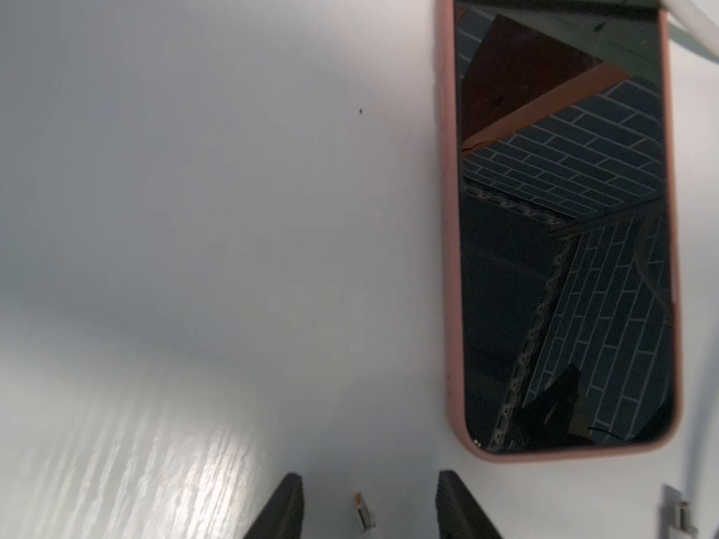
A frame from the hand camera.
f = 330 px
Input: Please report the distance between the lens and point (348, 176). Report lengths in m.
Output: ~0.101m.
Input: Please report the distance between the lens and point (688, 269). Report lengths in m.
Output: ~0.110m.
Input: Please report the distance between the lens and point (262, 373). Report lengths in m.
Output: ~0.093m.
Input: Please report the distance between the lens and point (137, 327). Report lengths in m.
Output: ~0.091m.
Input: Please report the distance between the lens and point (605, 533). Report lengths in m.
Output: ~0.098m.
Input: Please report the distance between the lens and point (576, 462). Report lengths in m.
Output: ~0.099m.
